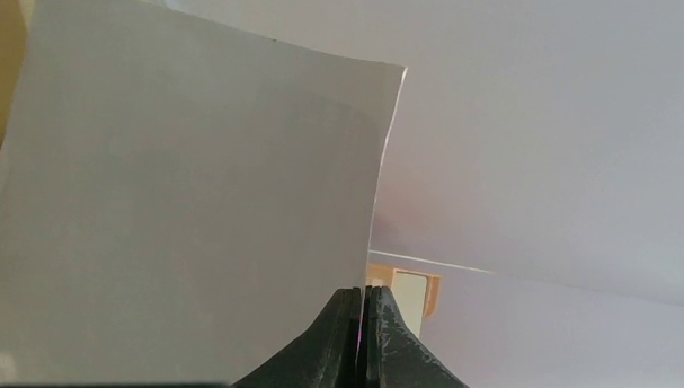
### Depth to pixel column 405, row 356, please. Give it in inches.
Around 3.3 in.

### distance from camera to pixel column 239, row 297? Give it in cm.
Pixel column 239, row 297 sits about 17.4 cm away.

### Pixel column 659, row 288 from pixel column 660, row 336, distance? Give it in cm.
Around 10.0 cm.

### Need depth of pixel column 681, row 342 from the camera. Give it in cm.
Maybe 83.3 cm.

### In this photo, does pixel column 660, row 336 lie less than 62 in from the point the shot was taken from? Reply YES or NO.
YES.

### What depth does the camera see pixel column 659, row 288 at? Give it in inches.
Roughly 32.8 in.

